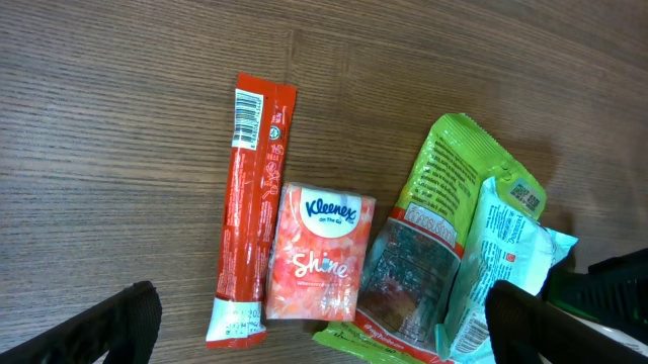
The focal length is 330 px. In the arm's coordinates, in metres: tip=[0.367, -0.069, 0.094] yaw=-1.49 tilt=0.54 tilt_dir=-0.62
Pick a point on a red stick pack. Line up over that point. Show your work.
Red stick pack: pixel (264, 106)
Spot straight below the gripper: (262, 234)
Gap right in the image ≈ 0.003 m
Gap up in the image ≈ 0.072 m
Image right, in the arm's axes = (cos(yaw), sin(yaw)) = (cos(-1.49), sin(-1.49)) = (0.081, -0.997)
Image up, in the arm's axes = (-sin(yaw), cos(yaw)) = (0.997, 0.081)
Move = gap right × image right + gap up × image up = 0.003 × (0.081, -0.997) + 0.072 × (0.997, 0.081) = (0.072, 0.003) m
Target = tip + move = (0.367, -0.069) + (0.072, 0.003) = (0.439, -0.066) m
Distance to move = √(0.072² + 0.003²) = 0.072 m
Already lined up (within 0.02 m)? 0.072 ≥ 0.02, so no
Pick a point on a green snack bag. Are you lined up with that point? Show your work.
Green snack bag: pixel (412, 259)
Spot straight below the gripper: (262, 234)
Gap right in the image ≈ 0.092 m
Gap up in the image ≈ -0.019 m
Image right, in the arm's axes = (cos(yaw), sin(yaw)) = (cos(-1.49), sin(-1.49)) = (0.081, -0.997)
Image up, in the arm's axes = (-sin(yaw), cos(yaw)) = (0.997, 0.081)
Move = gap right × image right + gap up × image up = 0.092 × (0.081, -0.997) + (-0.019) × (0.997, 0.081) = (-0.011, -0.093) m
Target = tip + move = (0.367, -0.069) + (-0.011, -0.093) = (0.356, -0.162) m
Distance to move = √((-0.011)² + (-0.093)²) = 0.094 m
Lined up (within 0.02 m)? 0.094 ≥ 0.02, so no
